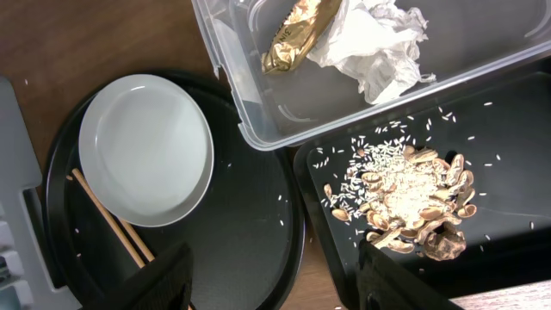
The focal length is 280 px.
Give me the range from the camera to the gold wrapper at (x=296, y=39). A rough figure will do. Use a full sentence.
=> From the viewpoint of this photo, the gold wrapper at (x=296, y=39) is 29 cm away.
How far off is the spot at pixel (x=324, y=191) from whoever took this picture? A rough figure will do. Use a full sentence.
=> The spot at pixel (x=324, y=191) lies at roughly 32 cm from the camera.
How far into the scene is the spot at pixel (x=135, y=283), counting from the camera? A rough figure will do. Use a full sentence.
=> The camera is separated from the spot at pixel (x=135, y=283) by 6 cm.
The spot at pixel (x=229, y=26) or the spot at pixel (x=21, y=158), farther from camera? Use a full sentence.
=> When the spot at pixel (x=229, y=26) and the spot at pixel (x=21, y=158) are compared by camera distance, the farther is the spot at pixel (x=21, y=158).
i need the depth for the spot at pixel (x=417, y=289)
A rough figure will do. Use a full sentence.
=> The range from the camera to the spot at pixel (x=417, y=289) is 6 cm.
